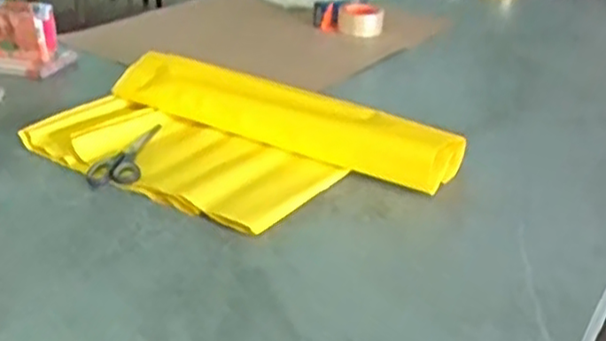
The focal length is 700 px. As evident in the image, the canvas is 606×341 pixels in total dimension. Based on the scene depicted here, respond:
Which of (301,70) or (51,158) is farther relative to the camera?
(301,70)

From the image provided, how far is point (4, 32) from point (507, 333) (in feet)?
3.504

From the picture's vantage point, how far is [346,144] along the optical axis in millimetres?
1048

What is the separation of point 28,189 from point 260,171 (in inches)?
12.63

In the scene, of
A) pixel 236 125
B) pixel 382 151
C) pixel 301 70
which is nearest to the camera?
pixel 382 151

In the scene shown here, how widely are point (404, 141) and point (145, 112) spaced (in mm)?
452

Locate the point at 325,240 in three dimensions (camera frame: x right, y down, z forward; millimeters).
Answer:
(29, 90, 893)

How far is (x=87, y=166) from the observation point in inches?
40.59

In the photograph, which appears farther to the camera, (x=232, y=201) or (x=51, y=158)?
(x=51, y=158)

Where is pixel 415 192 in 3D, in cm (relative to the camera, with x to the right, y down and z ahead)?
(16.1, 3.2, 99.0)

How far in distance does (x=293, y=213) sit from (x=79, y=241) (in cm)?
27.2

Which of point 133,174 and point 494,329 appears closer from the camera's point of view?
point 494,329

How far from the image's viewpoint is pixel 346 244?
0.884m

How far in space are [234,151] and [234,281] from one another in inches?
10.93

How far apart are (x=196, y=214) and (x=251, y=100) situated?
269 mm

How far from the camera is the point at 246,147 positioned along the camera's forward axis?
3.424ft

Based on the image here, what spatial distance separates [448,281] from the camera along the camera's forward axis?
0.803 metres

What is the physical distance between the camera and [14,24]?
131.6 centimetres

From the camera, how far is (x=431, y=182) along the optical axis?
0.997 meters

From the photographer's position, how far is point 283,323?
74.8 cm

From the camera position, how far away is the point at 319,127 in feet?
3.485

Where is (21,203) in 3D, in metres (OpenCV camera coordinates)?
(-0.377, 0.044, 0.935)

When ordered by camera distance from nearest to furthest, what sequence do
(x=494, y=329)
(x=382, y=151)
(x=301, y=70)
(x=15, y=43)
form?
(x=494, y=329) → (x=382, y=151) → (x=15, y=43) → (x=301, y=70)
